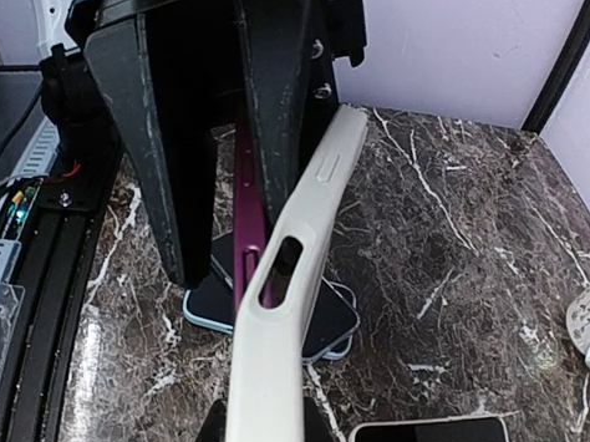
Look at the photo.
Camera distance of the point at (167, 316)? (in cm) -> 36.0cm
The point at (529, 384) or the point at (93, 62), which one's closer? -> The point at (93, 62)
What's the depth to the point at (430, 54)? (in cm) -> 64.8cm
which of the point at (585, 244) and the point at (197, 400) does the camera see from farther away -> The point at (585, 244)
distance the point at (534, 81) and the point at (197, 400)
(in cm) -> 77.4cm
I want to know how far the point at (534, 81) is from the camera. (in cm) -> 70.0cm
The point at (430, 54) is how far from the point at (167, 316)? (in cm) -> 57.1cm
